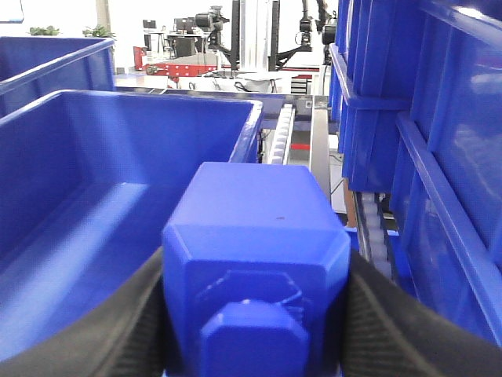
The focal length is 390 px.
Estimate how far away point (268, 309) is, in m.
0.080
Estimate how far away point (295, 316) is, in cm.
8.3
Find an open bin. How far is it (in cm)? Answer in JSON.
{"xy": [118, 158], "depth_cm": 69.3}
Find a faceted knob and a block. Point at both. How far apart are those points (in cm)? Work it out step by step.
Faceted knob: pixel (252, 338), depth ~ 7.7 cm
Block: pixel (255, 227), depth ~ 9.3 cm
Offset across the image ~ 2.0 cm
Depth offset = 9.3 - 7.7 = 1.6 cm
Distance = sqrt(offset across the image**2 + depth offset**2) = sqrt(2.0**2 + 1.6**2) = 2.6 cm
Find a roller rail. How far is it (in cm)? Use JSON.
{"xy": [281, 133], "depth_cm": 94.8}
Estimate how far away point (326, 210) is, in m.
0.107
